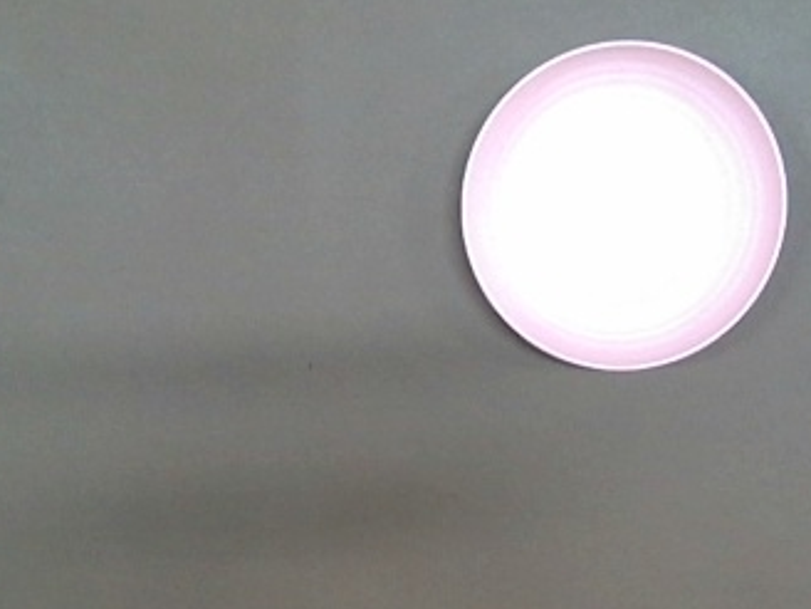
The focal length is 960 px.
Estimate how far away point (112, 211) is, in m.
0.616
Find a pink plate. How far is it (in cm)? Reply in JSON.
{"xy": [621, 199], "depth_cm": 59.2}
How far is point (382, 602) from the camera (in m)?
0.661
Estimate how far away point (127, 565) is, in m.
0.664
